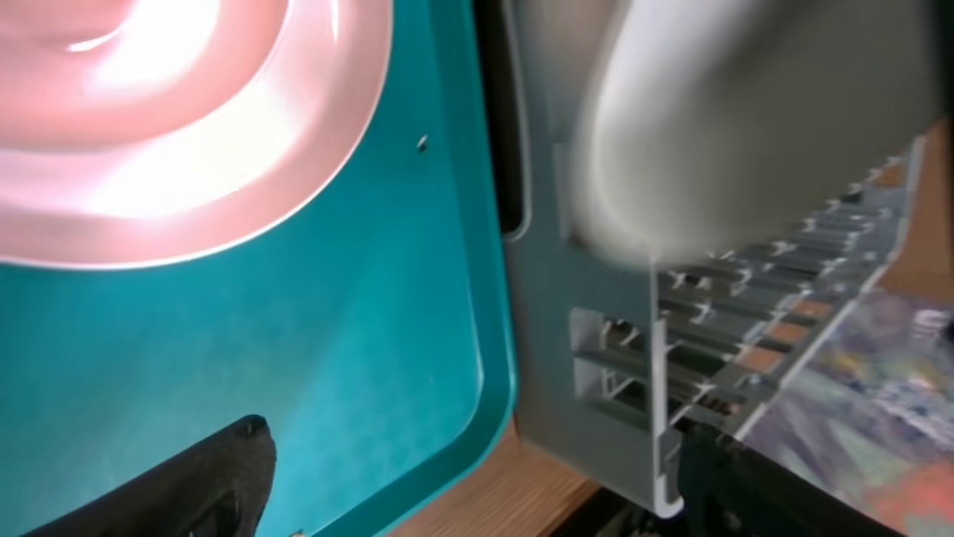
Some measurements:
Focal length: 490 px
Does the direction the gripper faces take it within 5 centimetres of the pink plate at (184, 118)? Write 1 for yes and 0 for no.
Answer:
0
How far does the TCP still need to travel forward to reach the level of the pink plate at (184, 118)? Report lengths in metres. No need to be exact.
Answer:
~0.10 metres.
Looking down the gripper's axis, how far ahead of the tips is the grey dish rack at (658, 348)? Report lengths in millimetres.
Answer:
~119 millimetres.
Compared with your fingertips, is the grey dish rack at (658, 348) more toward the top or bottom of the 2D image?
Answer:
Top.
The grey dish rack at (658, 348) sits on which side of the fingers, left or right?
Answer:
Right.
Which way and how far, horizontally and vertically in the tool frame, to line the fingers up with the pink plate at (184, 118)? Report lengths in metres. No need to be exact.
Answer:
Left 0.10 metres, up 0.05 metres.
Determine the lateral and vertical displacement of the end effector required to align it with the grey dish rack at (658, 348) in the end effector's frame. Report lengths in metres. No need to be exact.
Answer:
Right 0.09 metres, down 0.06 metres.
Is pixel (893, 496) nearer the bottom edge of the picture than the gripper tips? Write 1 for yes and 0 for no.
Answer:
1.
